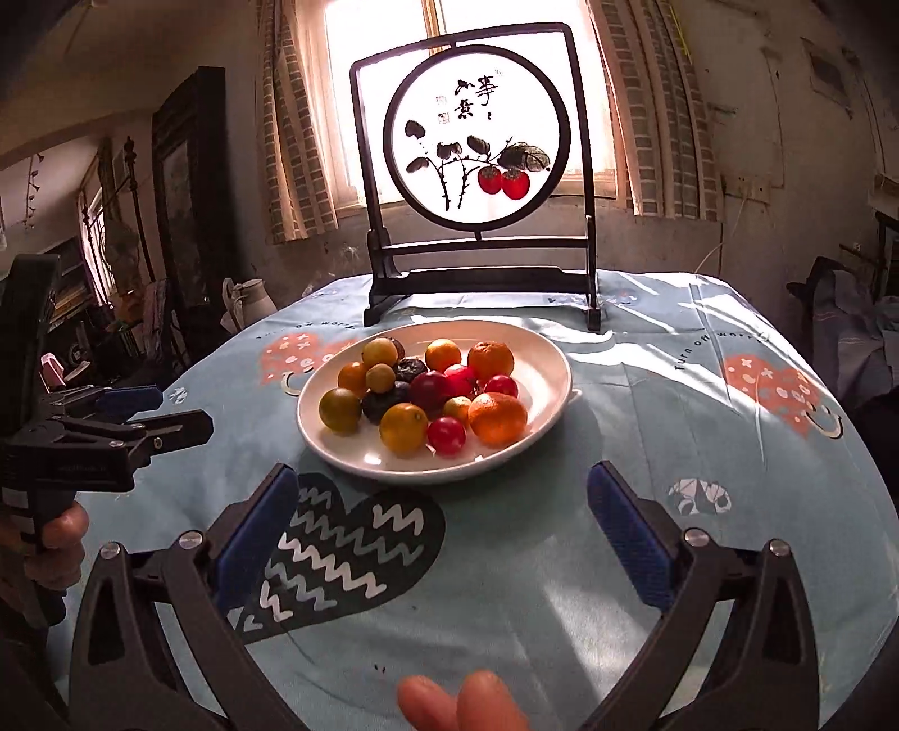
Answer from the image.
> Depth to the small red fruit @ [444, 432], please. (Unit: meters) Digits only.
0.251
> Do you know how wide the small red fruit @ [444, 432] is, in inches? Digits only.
1.1
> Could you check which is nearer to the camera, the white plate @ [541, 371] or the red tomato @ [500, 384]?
red tomato
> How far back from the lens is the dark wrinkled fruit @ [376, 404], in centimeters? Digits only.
29.5
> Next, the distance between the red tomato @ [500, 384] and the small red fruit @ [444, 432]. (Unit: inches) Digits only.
2.7
